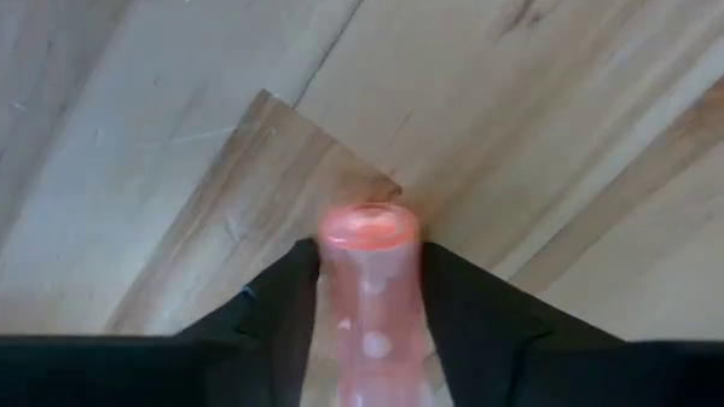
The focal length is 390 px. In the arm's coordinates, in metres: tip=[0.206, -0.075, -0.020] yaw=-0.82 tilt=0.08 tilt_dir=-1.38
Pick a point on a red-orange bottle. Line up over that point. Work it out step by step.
Red-orange bottle: pixel (366, 288)
Going straight down, the gripper lands at: (375, 261)
Offset right in the picture ≈ -0.004 m
Offset up in the picture ≈ 0.000 m
Picture right, in the arm's axes = (cos(yaw), sin(yaw)) = (cos(-0.82), sin(-0.82)) = (0.682, -0.731)
Picture up, in the arm's axes = (-sin(yaw), cos(yaw)) = (0.731, 0.682)
Move = offset right × picture right + offset up × picture up = -0.004 × (0.682, -0.731) + 0.000 × (0.731, 0.682) = (-0.003, 0.003) m
New position = tip + move = (0.206, -0.075) + (-0.003, 0.003) = (0.203, -0.072) m
Distance to move = √((-0.003)² + 0.003²) = 0.004 m
Lined up to begin with (within 0.02 m)? 0.004 < 0.02, so yes
